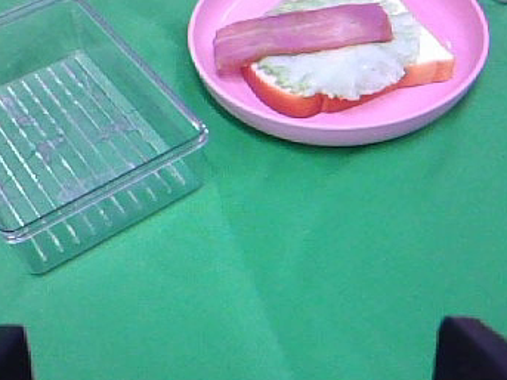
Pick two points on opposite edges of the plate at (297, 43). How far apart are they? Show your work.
Physical size ≈ 20.8 cm
Opposite edges: (188, 43), (488, 43)
Apparent size = 488 − 188 = 300 px
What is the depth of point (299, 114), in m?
0.49
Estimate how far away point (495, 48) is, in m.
0.54
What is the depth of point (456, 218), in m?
0.44
